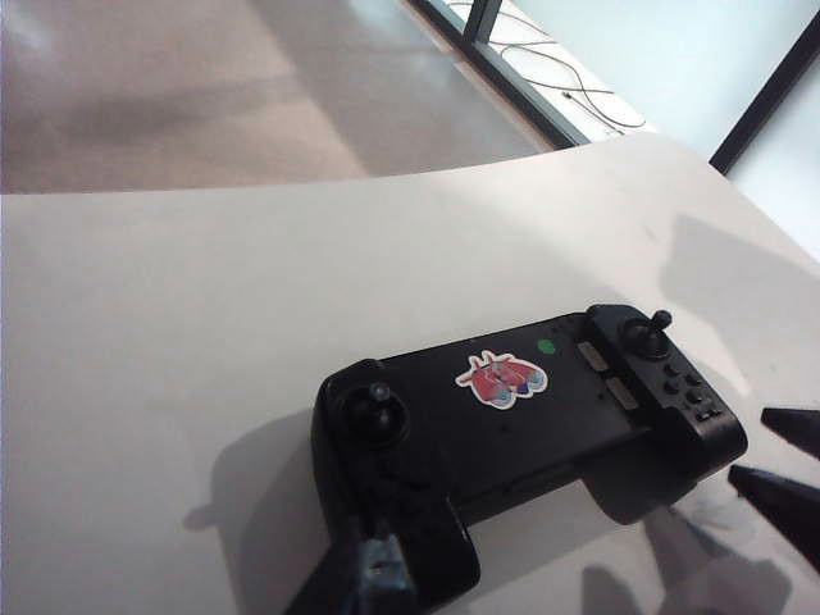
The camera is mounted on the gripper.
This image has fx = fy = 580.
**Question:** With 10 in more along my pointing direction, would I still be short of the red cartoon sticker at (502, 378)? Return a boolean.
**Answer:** False

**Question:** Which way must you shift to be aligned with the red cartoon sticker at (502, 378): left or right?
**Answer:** right

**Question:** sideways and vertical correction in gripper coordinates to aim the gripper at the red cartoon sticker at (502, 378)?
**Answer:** 2.0 in to the right, 4.1 in down

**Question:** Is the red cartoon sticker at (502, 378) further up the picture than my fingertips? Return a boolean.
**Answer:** True

